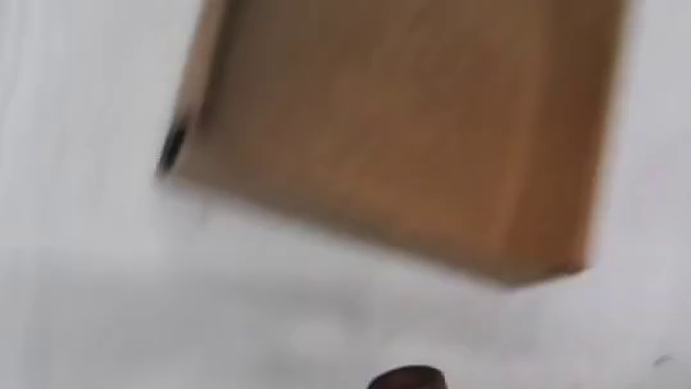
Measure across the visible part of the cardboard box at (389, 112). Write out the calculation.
True size ~ 15.1 cm
Edge pixels: (184, 79), (600, 146)
Apparent size = sqrt((600 - 184)**2 + (146 - 79)**2) = 421 px
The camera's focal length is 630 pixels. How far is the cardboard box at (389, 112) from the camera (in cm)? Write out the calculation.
Distance from the camera = focal length * true size / apparent size = 630 * 15.1 / 421 = 22.6 cm
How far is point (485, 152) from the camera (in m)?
0.245
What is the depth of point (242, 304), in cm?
20.3
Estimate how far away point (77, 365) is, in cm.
18.0
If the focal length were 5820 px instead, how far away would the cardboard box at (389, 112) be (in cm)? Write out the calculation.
Distance from the camera = focal length * true size / apparent size = 5820 * 15.1 / 421 = 208.7 cm
